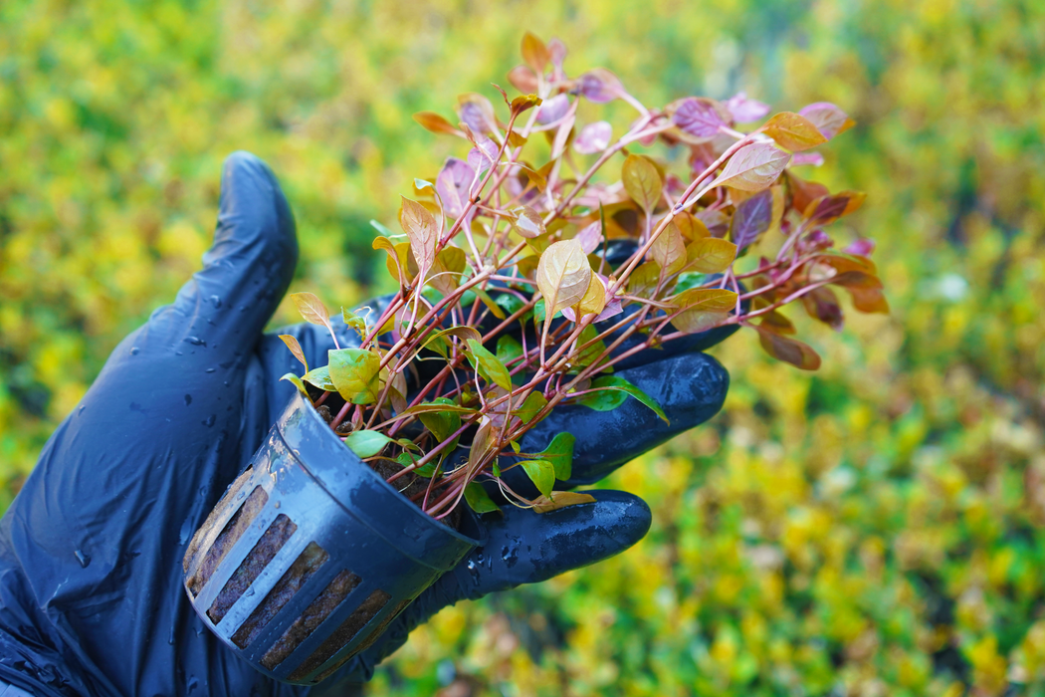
From the look of it, the reddish leaf at pixel (753, 167) is 16 cm from the camera.
Edge to edge, the black mesh pot at pixel (311, 554) spans 5 cm.
Looking at the green leaf at pixel (617, 395) and the pot rim at pixel (366, 471), the one that is larger in reality is the pot rim.
